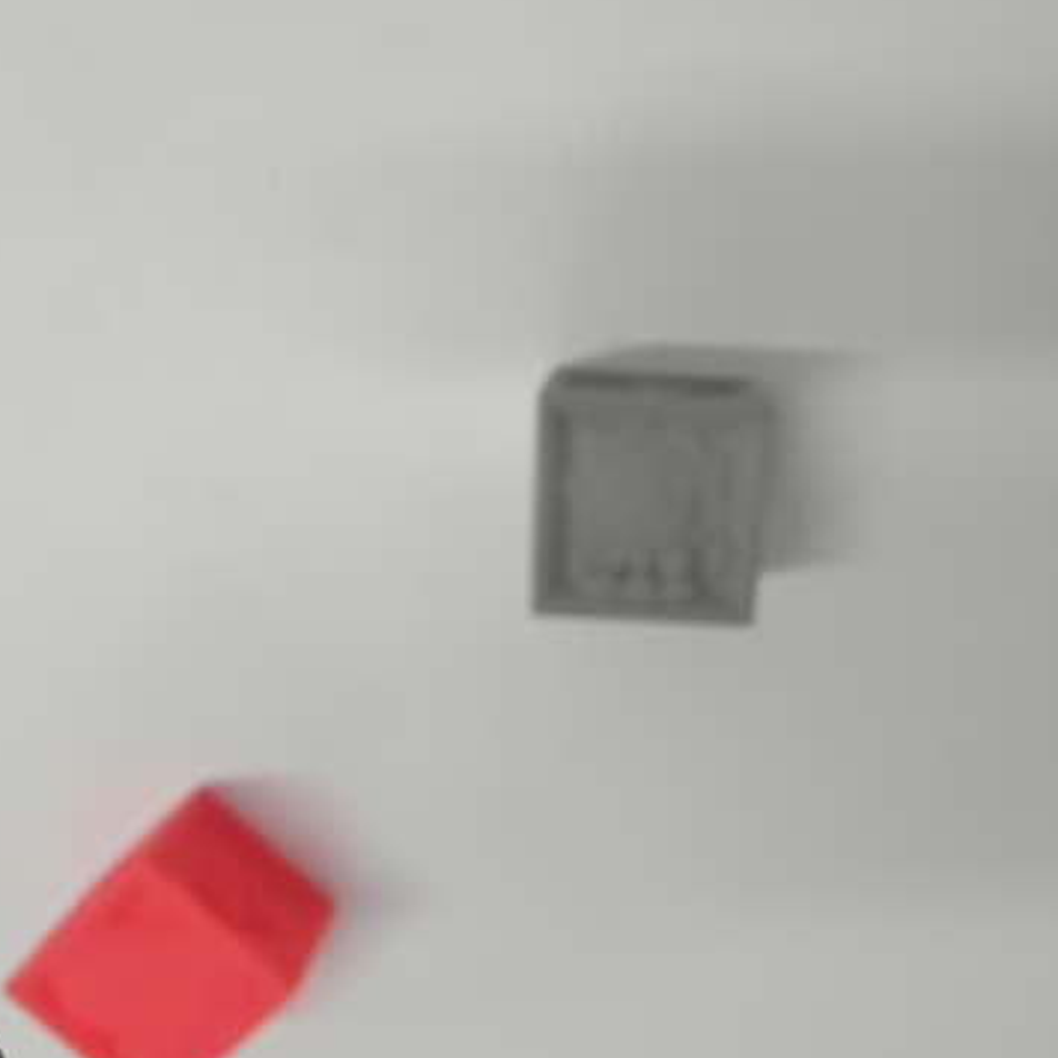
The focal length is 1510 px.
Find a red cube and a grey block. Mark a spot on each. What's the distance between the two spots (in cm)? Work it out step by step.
Red cube: pixel (198, 931), depth ≈ 38.7 cm
Grey block: pixel (657, 460), depth ≈ 35.4 cm
Offset across the image ≈ 16.4 cm
Depth offset = 38.7 - 35.4 = 3.3 cm
Straight-line distance = √(offset across the image² + depth offset²) = √(16.4² + 3.3²) = 16.7 cm
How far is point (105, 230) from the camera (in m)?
0.388
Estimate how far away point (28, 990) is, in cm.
39.1
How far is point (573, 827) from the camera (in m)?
0.432
